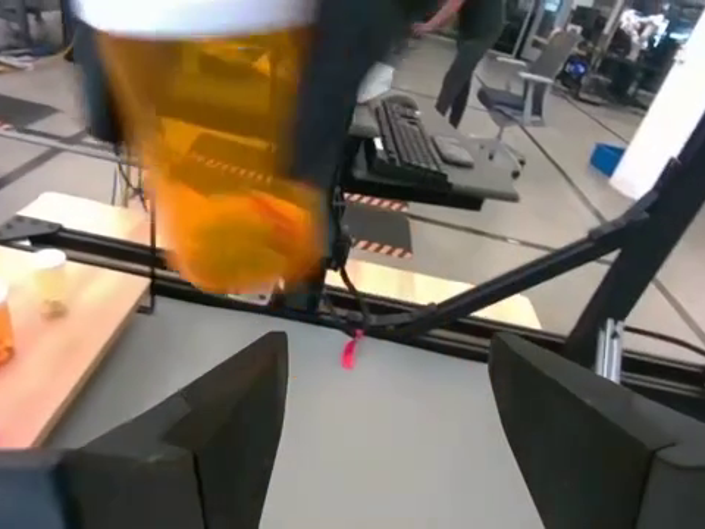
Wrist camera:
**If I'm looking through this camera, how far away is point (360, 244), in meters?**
About 2.386 meters.

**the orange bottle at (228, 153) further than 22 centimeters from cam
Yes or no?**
No.

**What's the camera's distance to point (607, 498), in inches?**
2.6 inches or so.

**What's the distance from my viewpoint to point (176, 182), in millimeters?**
The depth is 94 millimeters.

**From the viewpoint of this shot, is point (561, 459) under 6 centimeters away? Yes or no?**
No.

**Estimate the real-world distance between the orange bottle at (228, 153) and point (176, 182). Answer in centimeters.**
Approximately 1.2 centimeters.

